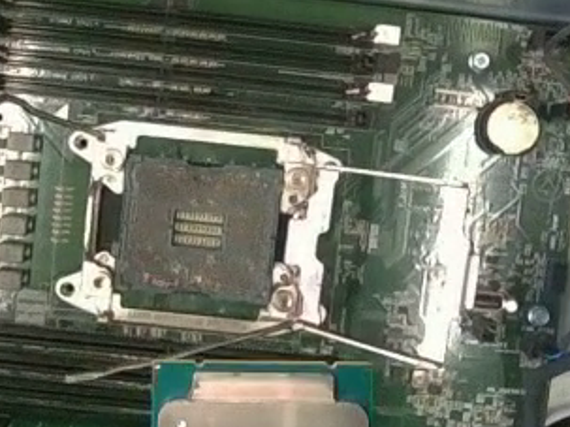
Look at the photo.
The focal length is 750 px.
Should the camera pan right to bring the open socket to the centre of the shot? No.
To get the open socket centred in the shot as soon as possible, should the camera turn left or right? Left.
